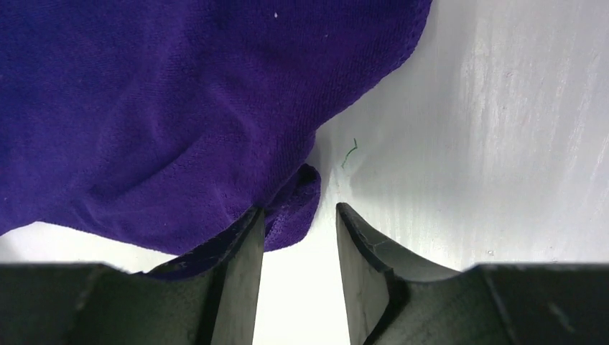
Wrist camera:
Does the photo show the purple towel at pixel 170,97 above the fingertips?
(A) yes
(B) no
A

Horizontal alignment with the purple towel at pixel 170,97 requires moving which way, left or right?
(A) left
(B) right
A

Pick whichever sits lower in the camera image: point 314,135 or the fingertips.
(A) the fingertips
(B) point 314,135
A

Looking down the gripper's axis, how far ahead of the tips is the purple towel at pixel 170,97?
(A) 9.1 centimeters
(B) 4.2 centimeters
B

